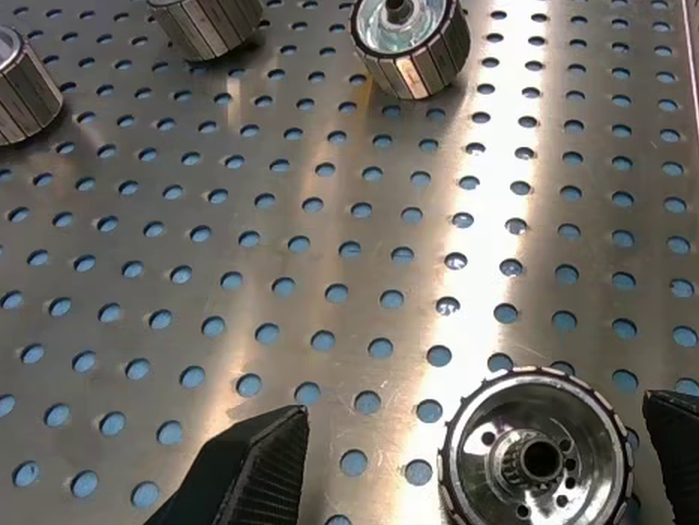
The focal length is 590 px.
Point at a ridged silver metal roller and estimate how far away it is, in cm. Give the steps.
Pixel: (408, 24)
Edges: (361, 57), (459, 8)
Apparent span = √((459 - 361)² + (57 - 8)²) = 110 px
Actual span ≈ 3.4 cm
Distance from the camera = focal length · actual span / apparent span = 590 · 3.4 / 110 = 18.2 cm
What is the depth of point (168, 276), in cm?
16.0
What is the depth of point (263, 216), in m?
0.169
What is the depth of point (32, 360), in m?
0.150
